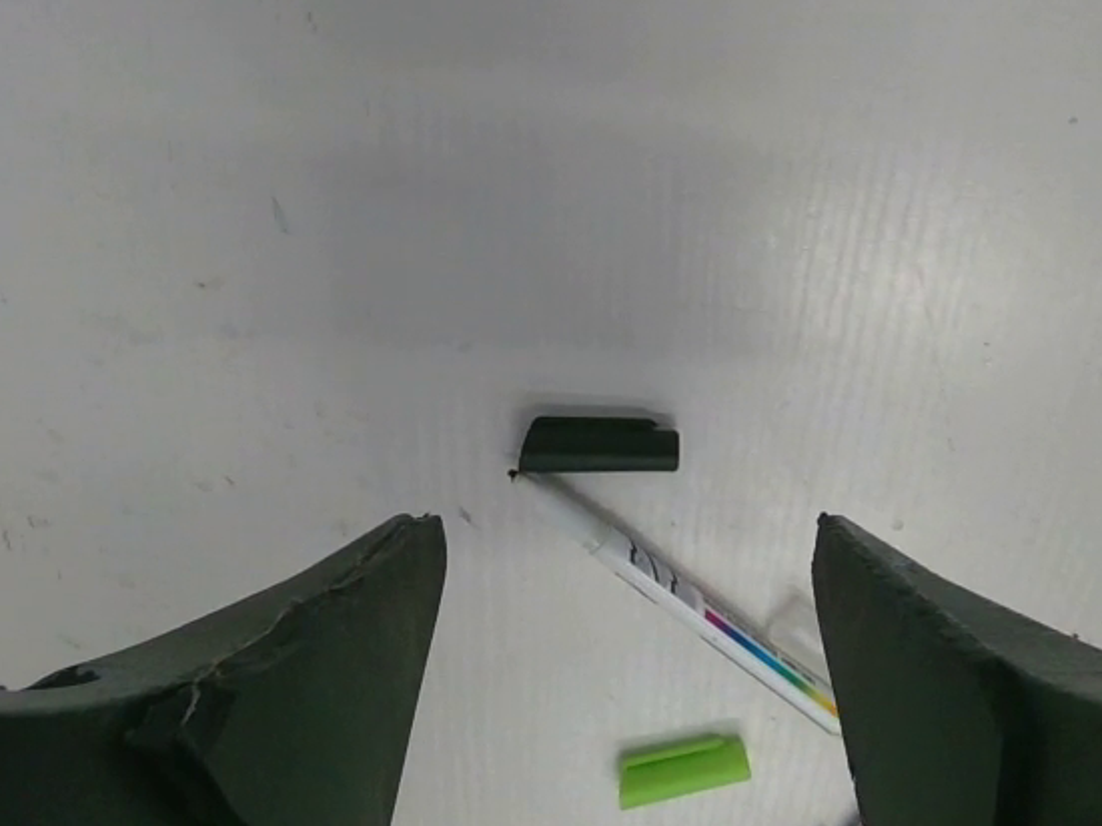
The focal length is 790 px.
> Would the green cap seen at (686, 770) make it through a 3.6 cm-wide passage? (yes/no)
Yes.
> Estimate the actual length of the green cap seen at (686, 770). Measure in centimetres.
3.9
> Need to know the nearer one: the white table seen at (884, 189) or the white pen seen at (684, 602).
white table
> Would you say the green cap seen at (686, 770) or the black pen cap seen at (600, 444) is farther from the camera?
green cap
